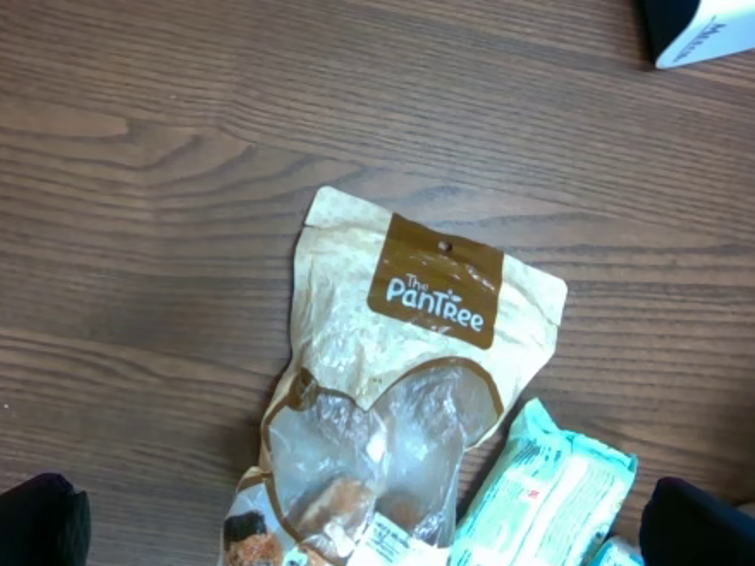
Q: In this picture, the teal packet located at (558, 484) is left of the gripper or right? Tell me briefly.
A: Right, judging by the image.
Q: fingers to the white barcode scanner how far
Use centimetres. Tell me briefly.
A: 32.0 cm away.
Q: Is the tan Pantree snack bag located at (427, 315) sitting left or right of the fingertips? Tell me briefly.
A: Confirmed: right.
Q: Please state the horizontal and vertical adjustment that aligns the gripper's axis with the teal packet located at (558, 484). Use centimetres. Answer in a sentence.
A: To line the gripper up with the teal packet located at (558, 484) in its own frame, it should move 11.3 cm to the right and 14.3 cm down.
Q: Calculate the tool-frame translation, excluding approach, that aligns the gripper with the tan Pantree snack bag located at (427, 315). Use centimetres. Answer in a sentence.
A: Go 4.1 cm to the right and 5.5 cm down.
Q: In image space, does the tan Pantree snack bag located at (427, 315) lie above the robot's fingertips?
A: Yes.
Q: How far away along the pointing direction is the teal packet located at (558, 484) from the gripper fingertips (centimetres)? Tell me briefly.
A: Roughly 15.8 cm ahead of the tips.
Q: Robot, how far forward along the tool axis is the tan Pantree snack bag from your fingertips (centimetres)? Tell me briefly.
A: The tan Pantree snack bag: 18.5 cm.
